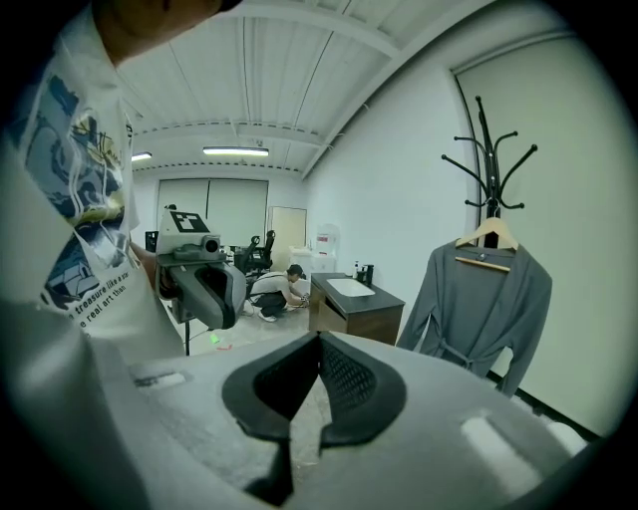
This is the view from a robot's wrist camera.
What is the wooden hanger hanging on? the black coat rack
How much distance separates the camera from the person at (275, 288)? 1.705 m
Roughly how far is the person at (275, 288) from the surface at (205, 223) in the actual scene? 1.611 m
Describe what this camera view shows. A fisheye wrist view over a black-fingered gripper in a white office-like room, with someone holding a similar gripper device on the left, a person crouching near a desk in the back, and a grey garment on a coat rack at right.
